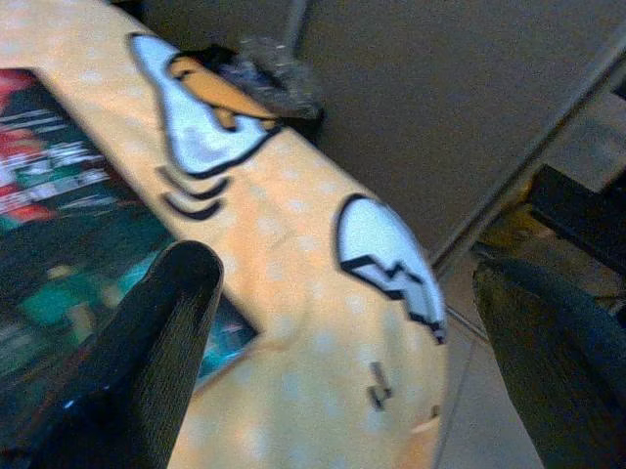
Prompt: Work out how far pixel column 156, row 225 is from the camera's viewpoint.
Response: 192 millimeters

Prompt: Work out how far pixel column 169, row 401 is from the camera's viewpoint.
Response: 72 millimeters

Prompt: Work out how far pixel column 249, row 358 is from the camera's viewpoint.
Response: 178 millimeters

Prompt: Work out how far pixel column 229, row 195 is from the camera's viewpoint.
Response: 234 millimeters

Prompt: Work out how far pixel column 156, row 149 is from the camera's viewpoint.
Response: 233 millimeters

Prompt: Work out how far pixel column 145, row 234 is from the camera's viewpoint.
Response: 187 millimeters

